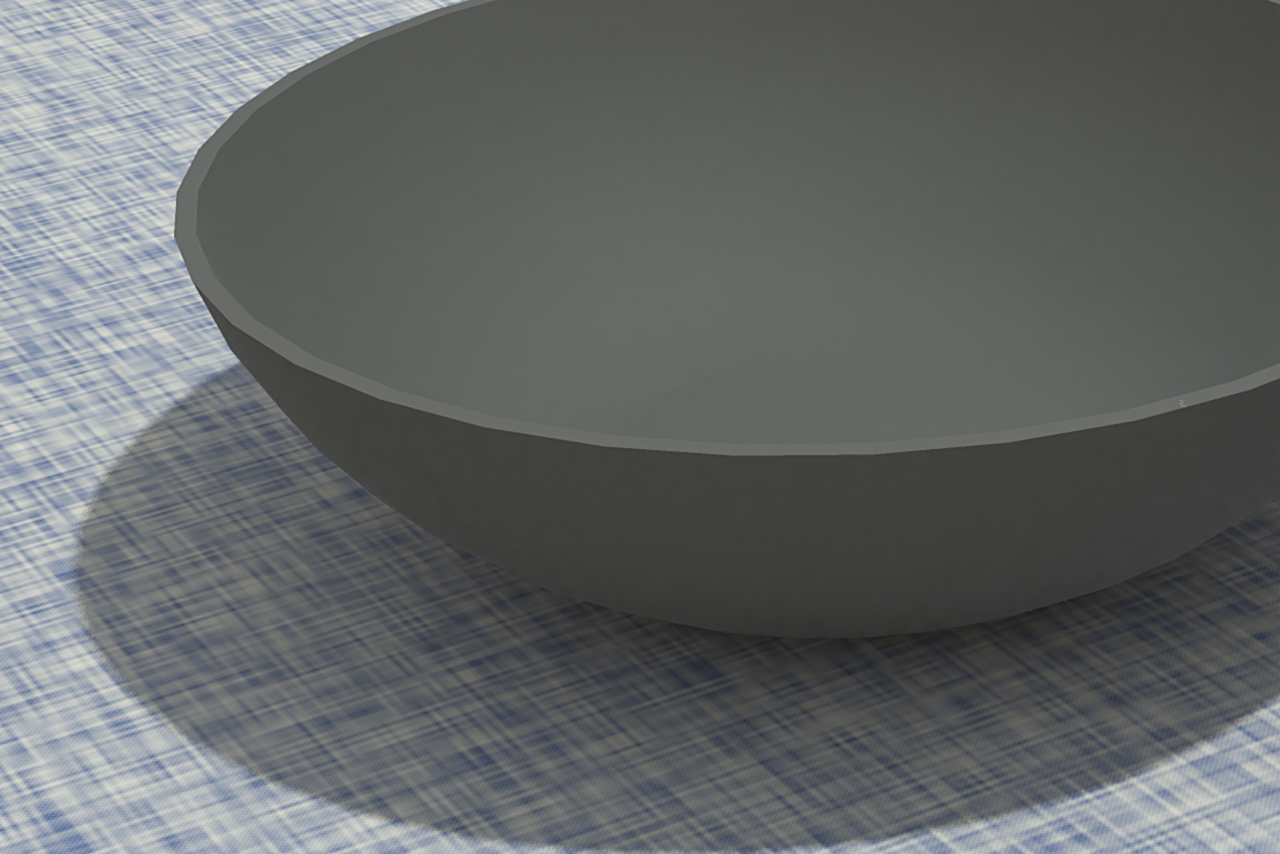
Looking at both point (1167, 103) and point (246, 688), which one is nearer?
point (246, 688)

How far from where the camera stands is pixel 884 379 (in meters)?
0.553

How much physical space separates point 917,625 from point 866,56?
0.481ft

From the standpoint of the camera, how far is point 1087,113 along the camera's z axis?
1.880 ft

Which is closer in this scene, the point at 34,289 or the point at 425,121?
the point at 425,121

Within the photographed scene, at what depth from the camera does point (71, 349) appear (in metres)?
0.588

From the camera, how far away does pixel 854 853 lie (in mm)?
443

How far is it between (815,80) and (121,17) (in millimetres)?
198

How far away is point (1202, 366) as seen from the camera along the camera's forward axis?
53.7cm

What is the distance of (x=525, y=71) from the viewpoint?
1.888 feet

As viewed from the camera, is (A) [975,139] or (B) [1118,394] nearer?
(B) [1118,394]

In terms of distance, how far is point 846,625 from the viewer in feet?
1.519

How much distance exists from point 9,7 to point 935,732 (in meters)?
0.343

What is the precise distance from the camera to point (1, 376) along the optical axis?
581 mm

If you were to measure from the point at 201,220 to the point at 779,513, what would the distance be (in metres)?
0.110

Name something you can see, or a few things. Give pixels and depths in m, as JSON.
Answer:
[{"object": "bowl", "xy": [774, 293], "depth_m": 0.573}]

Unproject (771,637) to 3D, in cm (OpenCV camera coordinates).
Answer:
(1.8, 2.8, 49.2)

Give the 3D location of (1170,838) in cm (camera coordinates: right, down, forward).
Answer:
(6.4, 5.0, 44.3)
